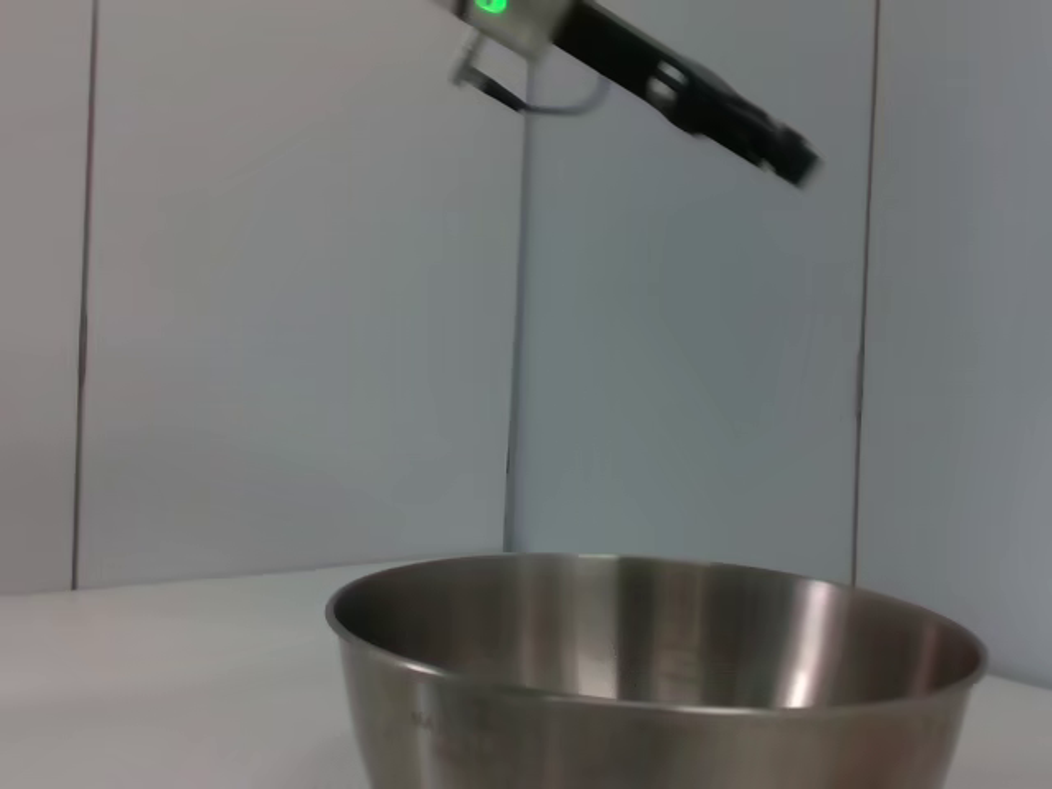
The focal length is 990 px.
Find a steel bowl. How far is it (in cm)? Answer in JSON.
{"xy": [513, 669], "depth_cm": 43.2}
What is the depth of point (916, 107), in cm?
67.8
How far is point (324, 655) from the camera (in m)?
0.610
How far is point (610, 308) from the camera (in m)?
0.903
